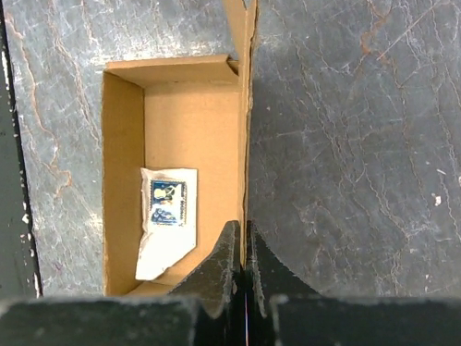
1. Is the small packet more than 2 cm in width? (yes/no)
Yes.
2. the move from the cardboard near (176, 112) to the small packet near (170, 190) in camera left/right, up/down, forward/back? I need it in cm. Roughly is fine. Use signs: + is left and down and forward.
+1, +6, +0
